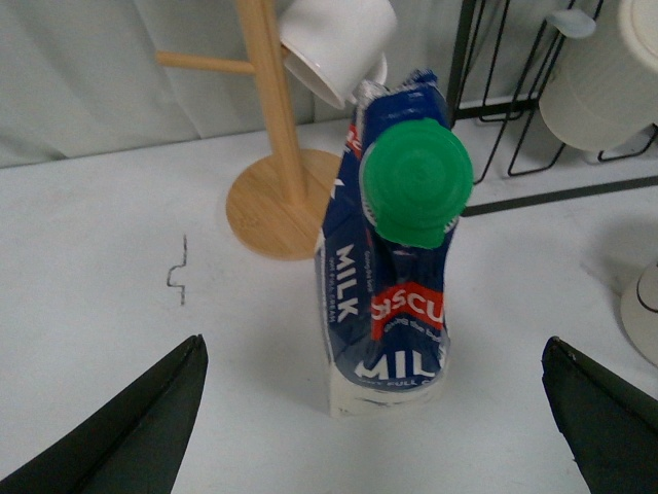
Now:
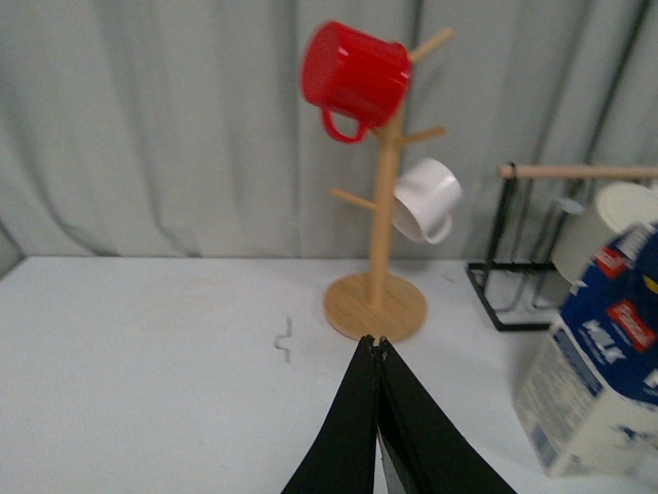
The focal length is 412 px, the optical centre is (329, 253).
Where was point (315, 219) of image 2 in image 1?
[194, 86]
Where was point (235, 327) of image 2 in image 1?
[115, 262]
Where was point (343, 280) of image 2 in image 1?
[253, 169]
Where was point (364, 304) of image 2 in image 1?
[280, 203]
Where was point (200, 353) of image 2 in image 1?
[70, 309]
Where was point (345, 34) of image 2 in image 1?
out of view
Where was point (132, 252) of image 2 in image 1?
out of view
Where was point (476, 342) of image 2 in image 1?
hidden
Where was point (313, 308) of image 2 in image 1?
[216, 216]
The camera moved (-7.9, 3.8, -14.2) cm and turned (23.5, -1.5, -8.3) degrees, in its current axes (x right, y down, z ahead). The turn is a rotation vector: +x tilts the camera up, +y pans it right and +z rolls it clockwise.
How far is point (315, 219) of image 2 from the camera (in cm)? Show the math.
In image 1: (194, 86)
Lens distortion: small
Without the rotation = (194, 86) rotated by (-23.5, 1.5, 8.3) degrees = (228, 248)
Shift in x = 228 - 315 = -87 px
Pixels from centre = 228 - 329 = -101 px
Depth = (focal length × move right - pixels from centre × move ahead) / shift = (412 × (-7.9) - (-101) × (-14.2)) / (-87) = (-3254.8 - 1434.2) / (-87) = -4689 / (-87) = 53.9 cm
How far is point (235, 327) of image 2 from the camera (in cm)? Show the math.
In image 1: (115, 262)
Lens distortion: small
Without the rotation = (115, 262) rotated by (-23.5, 1.5, 8.3) degrees = (100, 406)
Shift in x = 100 - 235 = -135 px
Pixels from centre = 100 - 329 = -229 px
Depth = (focal length × move right - pixels from centre × move ahead) / shift = (412 × (-7.9) - (-229) × (-14.2)) / (-135) = (-3254.8 - 3251.8) / (-135) = -6506.6 / (-135) = 48.2 cm
